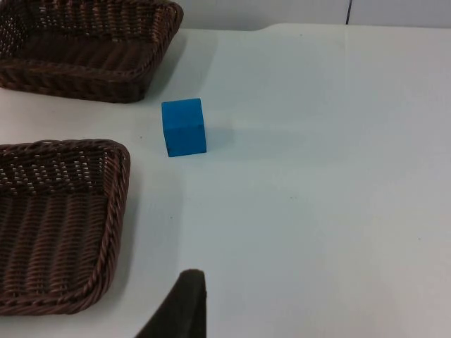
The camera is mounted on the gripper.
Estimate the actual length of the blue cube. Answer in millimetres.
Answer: 66 millimetres
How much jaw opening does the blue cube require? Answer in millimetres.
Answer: 47 millimetres
